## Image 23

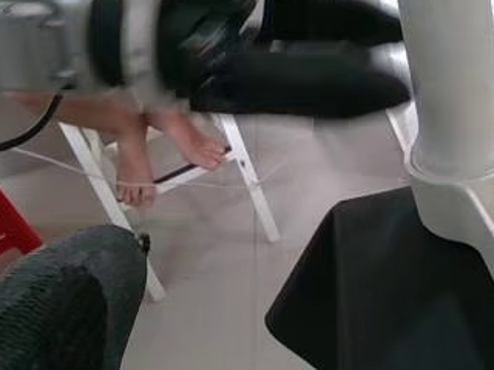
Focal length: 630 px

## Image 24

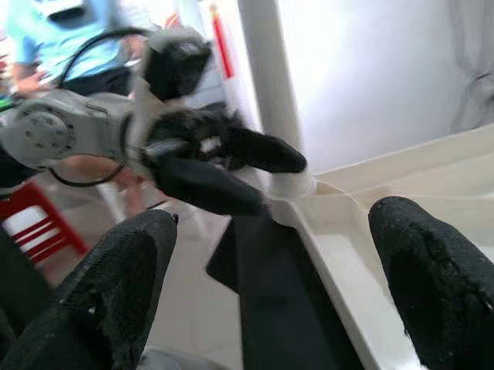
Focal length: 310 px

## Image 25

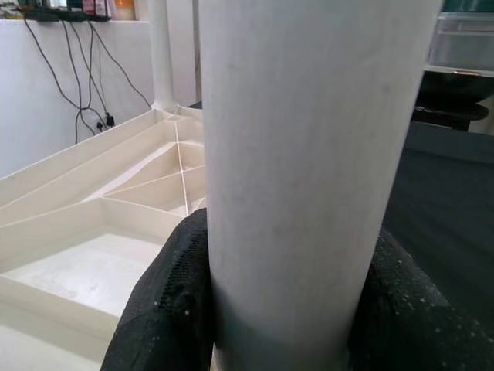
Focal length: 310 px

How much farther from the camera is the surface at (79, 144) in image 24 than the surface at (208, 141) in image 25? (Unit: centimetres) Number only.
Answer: 22
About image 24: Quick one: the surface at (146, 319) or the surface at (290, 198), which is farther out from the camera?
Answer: surface at (290, 198)
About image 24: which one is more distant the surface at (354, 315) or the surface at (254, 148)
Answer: surface at (254, 148)
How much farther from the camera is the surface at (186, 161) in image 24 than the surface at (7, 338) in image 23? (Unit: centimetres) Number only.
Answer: 13
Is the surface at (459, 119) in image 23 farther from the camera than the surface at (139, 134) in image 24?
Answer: Yep.
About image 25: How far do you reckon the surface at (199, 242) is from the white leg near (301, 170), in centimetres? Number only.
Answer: 3
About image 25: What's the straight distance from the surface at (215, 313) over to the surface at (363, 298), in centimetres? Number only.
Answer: 3
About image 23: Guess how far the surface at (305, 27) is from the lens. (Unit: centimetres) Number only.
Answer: 30
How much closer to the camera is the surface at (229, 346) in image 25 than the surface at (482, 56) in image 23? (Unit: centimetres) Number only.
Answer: 23
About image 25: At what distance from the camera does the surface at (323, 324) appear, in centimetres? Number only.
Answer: 6
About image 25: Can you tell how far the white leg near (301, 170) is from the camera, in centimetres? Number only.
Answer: 5
